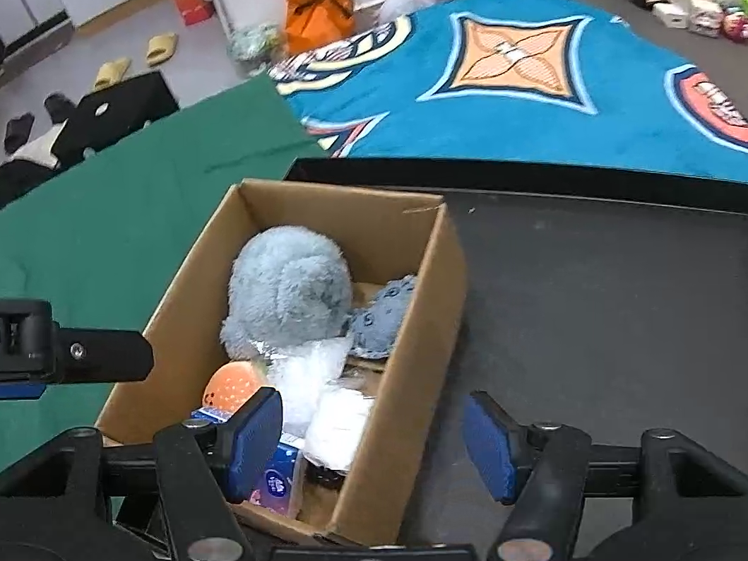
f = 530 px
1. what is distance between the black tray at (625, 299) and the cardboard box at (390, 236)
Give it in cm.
17.4
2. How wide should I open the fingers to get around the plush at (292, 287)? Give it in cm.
8.1
